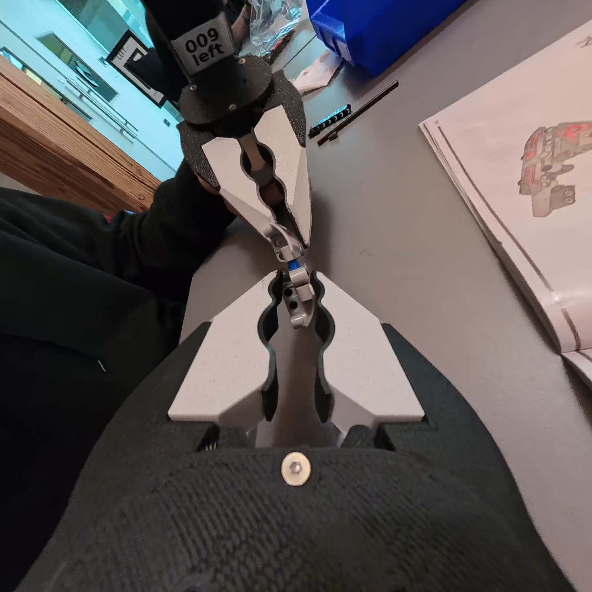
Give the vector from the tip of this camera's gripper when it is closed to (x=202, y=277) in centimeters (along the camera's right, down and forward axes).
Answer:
(-12.0, -0.9, 16.6)

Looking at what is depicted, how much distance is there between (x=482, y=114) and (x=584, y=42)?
5.9 cm

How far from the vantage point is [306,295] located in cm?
12.5

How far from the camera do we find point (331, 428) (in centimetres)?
14.0

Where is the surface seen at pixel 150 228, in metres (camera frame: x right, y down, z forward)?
(-0.186, -0.087, 0.318)

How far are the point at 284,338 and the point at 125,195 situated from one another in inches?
30.01

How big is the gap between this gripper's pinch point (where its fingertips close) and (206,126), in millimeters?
127

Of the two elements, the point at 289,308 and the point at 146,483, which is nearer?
the point at 146,483

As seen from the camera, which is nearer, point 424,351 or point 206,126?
point 424,351

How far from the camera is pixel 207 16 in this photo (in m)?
0.156

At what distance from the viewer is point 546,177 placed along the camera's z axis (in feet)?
0.422

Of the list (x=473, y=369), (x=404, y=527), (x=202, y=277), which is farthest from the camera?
(x=202, y=277)

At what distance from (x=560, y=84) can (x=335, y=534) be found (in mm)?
251

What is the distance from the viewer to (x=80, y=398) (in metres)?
0.220

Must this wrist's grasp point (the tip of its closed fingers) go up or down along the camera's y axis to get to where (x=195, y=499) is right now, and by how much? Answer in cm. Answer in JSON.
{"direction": "down", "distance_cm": 5.2}

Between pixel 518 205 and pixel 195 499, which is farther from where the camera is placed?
pixel 518 205

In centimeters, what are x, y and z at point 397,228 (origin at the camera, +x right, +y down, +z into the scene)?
(7.1, -4.7, 17.4)

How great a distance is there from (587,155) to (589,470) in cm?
14.0

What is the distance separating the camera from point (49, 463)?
186 mm

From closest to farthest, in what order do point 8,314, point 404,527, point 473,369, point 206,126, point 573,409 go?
point 404,527 < point 573,409 < point 473,369 < point 206,126 < point 8,314

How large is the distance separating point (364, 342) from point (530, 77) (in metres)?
0.221

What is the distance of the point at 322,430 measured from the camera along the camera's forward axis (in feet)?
0.467

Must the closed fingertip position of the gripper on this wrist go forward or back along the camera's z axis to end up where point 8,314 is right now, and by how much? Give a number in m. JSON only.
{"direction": "forward", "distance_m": 0.069}

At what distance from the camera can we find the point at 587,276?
0.317ft

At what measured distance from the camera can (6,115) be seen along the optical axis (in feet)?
1.753

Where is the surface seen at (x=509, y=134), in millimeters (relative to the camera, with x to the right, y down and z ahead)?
(132, -100, 154)

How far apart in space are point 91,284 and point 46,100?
69.5 cm
